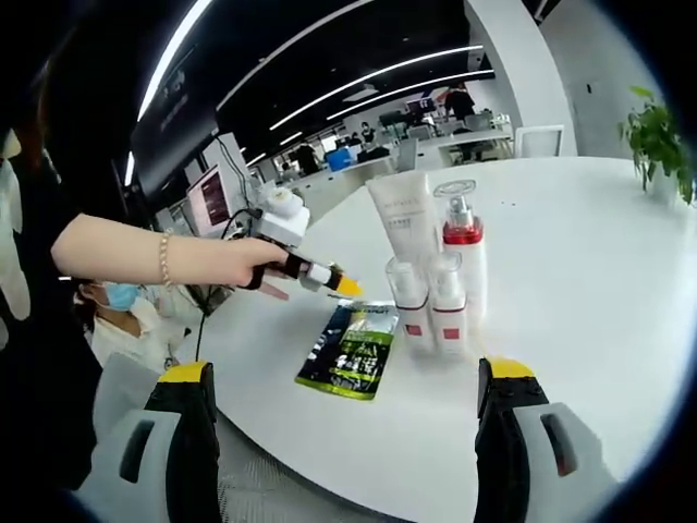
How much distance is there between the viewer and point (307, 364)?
29.0 centimetres

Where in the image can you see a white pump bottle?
(465, 254)

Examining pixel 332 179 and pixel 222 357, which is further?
pixel 332 179

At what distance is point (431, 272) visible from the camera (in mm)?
173

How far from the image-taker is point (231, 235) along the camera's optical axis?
68.0cm

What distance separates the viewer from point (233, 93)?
8.480 feet

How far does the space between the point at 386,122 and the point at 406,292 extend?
5567 millimetres

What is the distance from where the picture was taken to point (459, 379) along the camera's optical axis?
0.192 metres

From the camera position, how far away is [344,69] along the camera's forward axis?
10.484 ft

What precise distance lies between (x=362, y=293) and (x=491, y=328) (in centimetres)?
22.1

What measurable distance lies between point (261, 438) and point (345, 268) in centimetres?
36.5

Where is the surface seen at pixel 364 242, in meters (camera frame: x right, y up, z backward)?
(0.047, 0.050, -0.575)

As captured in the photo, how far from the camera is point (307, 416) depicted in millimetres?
218

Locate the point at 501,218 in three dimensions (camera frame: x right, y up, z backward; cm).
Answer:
(34.0, 9.5, -41.2)

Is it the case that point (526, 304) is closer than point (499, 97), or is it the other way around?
point (526, 304)

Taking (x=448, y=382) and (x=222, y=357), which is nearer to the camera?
(x=448, y=382)

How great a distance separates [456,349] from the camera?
0.643ft

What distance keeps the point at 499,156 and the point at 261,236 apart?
11.382ft

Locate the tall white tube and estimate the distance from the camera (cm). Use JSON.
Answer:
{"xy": [404, 223], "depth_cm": 21.2}
